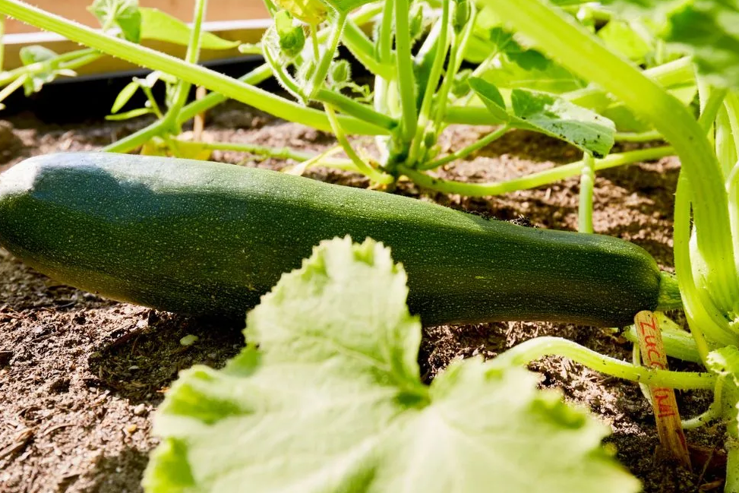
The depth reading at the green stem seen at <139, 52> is 39.3 cm.
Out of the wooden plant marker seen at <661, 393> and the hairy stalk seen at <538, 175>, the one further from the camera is the hairy stalk.
